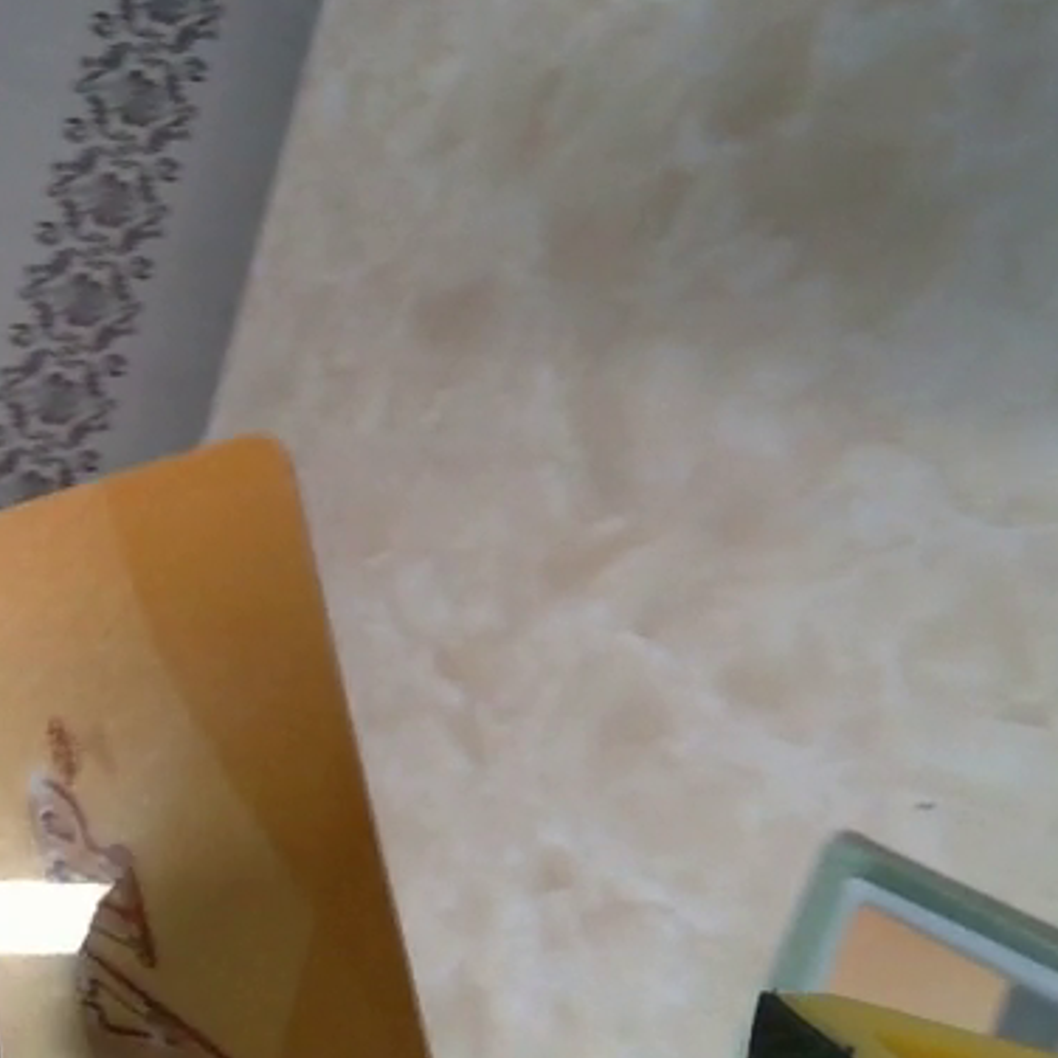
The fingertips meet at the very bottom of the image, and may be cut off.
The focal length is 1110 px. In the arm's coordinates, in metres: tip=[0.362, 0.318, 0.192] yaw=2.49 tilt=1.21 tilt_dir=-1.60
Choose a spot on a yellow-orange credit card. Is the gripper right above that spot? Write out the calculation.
Yellow-orange credit card: pixel (147, 845)
Where the gripper would land: (376, 1049)
Offset right in the picture ≈ -0.004 m
Offset up in the picture ≈ 0.016 m
Picture right, in the arm's axes = (cos(yaw), sin(yaw)) = (cos(2.49), sin(2.49)) = (-0.795, 0.606)
Picture up, in the arm's axes = (-sin(yaw), cos(yaw)) = (-0.606, -0.795)
Move = offset right × picture right + offset up × picture up = -0.004 × (-0.795, 0.606) + 0.016 × (-0.606, -0.795) = (-0.007, -0.015) m
Goal = tip + move = (0.362, 0.318) + (-0.007, -0.015) = (0.355, 0.303) m
Length of the move = √((-0.007)² + (-0.015)²) = 0.017 m
Lined up (within 0.02 m)? 0.017 < 0.02, so yes
